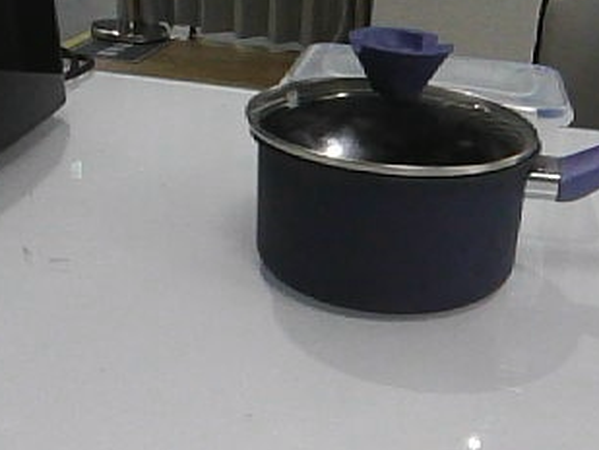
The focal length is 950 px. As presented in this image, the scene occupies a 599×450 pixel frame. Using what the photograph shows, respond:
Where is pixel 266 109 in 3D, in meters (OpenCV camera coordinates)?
(-0.019, -0.067, 0.570)

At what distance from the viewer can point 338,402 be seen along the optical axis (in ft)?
1.489

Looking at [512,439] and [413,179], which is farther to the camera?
[413,179]

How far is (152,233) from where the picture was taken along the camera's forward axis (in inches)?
24.47

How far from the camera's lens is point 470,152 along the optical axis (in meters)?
0.530

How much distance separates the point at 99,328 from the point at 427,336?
173 millimetres

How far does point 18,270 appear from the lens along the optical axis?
1.855ft

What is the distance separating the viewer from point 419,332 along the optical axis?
0.518 meters

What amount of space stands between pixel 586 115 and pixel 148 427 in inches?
50.99

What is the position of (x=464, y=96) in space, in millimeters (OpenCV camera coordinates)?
(103, -81, 595)

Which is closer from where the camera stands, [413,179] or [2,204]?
[413,179]

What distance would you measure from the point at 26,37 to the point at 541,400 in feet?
1.573

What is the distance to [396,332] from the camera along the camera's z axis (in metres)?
0.517

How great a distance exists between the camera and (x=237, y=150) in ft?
2.541

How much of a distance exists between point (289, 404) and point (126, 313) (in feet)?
0.396

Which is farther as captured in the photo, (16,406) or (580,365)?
(580,365)

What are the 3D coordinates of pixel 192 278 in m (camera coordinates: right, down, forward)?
(-0.062, 0.031, 0.567)

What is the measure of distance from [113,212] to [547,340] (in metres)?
0.298

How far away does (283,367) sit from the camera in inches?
18.94

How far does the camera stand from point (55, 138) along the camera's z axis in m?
0.775

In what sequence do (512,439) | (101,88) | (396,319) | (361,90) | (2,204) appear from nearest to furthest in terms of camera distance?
(512,439)
(396,319)
(361,90)
(2,204)
(101,88)

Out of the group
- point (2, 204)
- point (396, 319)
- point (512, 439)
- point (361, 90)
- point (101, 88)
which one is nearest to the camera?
point (512, 439)

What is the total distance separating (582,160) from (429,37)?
0.379 ft
